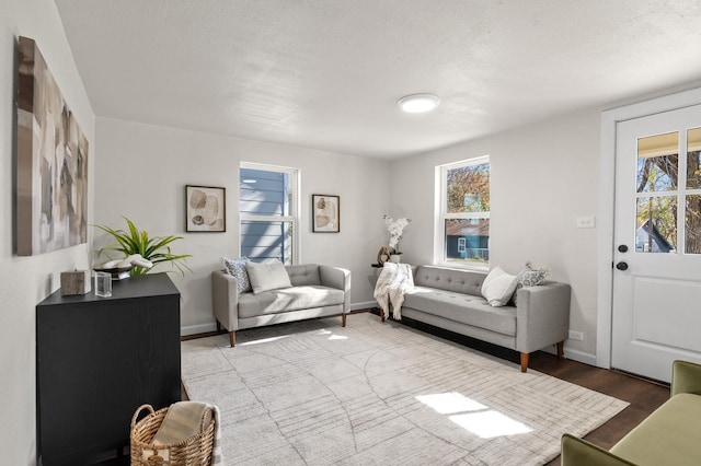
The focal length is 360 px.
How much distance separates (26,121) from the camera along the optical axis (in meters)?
1.25

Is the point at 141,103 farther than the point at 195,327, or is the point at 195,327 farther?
the point at 195,327

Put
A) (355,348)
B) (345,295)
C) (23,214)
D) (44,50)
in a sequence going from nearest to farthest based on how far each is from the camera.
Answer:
(23,214), (44,50), (355,348), (345,295)

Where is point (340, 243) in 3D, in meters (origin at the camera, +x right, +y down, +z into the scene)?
(-0.15, 0.15, 5.23)

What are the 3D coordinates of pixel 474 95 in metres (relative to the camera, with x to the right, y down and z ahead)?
(1.02, -1.13, 2.95)

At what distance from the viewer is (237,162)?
4367mm

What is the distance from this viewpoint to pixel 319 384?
2.76m

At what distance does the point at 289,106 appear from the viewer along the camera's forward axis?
3.24m

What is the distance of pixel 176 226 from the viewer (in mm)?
4004

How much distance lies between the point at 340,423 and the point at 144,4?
255 cm

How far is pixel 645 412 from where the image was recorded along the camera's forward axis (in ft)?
7.75

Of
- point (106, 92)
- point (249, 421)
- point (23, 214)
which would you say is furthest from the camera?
point (106, 92)

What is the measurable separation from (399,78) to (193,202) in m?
2.71

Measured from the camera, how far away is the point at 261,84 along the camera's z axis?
2.76m

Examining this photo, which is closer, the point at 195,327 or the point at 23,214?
the point at 23,214

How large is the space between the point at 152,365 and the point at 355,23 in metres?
2.05

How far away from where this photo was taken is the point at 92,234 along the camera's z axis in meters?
3.53

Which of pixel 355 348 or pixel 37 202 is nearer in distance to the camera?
pixel 37 202

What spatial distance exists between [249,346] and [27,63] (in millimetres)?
2963

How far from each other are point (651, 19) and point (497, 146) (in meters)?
2.22

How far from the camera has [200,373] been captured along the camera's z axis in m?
2.96

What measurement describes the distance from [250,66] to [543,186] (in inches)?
117

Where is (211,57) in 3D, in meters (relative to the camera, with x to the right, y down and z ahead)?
(-0.90, -1.14, 2.33)
